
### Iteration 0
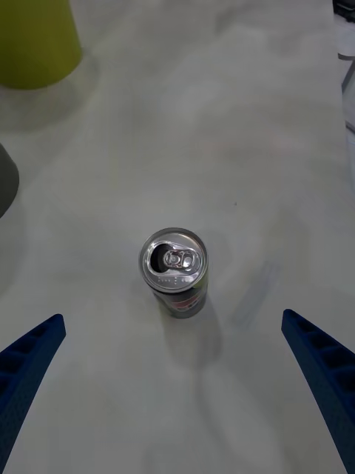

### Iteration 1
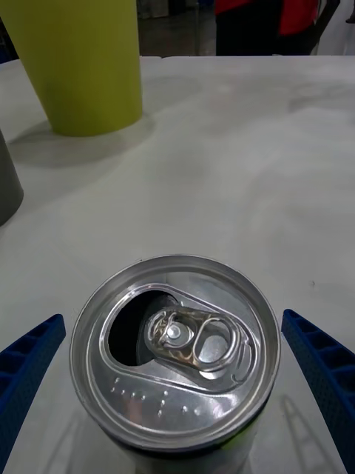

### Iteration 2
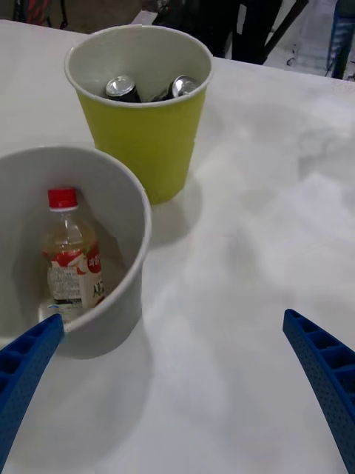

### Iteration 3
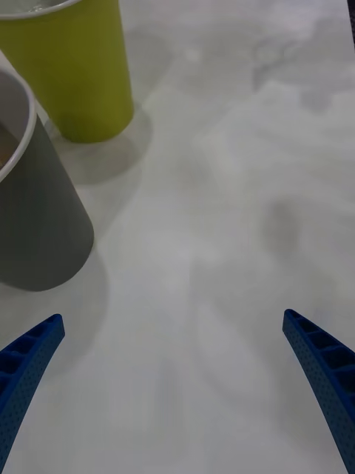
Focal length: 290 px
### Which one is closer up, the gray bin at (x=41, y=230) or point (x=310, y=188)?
The gray bin at (x=41, y=230) is in front.

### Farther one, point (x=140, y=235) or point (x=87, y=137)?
point (x=87, y=137)

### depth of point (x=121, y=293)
I'd say 0.412 m.

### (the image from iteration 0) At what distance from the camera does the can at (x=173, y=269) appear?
The can at (x=173, y=269) sits about 0.213 m away.

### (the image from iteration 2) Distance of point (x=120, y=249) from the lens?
That's 0.428 m.

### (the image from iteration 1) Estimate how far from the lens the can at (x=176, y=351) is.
About 0.070 m from the camera.

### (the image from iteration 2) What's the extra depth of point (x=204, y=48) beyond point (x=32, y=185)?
Point (x=204, y=48) sits 0.089 m further back.

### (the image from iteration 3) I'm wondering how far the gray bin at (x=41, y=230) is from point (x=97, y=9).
It comes to 0.288 m.

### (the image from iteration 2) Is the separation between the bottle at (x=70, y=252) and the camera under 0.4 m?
Yes

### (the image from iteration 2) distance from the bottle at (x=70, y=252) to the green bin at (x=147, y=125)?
About 0.190 m.

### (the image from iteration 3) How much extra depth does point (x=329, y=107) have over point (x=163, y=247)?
Approximately 0.091 m.

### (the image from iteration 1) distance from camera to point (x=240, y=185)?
Looks like 0.311 m.

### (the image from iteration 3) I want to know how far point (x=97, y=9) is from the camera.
Approximately 0.363 m.

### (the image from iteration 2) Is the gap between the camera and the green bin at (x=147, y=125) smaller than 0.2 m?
No

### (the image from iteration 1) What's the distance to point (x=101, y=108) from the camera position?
0.423 m.

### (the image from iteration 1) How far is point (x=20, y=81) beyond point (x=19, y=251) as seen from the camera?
Around 0.505 m deeper.

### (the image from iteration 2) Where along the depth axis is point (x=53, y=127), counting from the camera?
That's 0.658 m.

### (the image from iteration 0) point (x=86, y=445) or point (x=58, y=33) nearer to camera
The closer one is point (x=86, y=445).

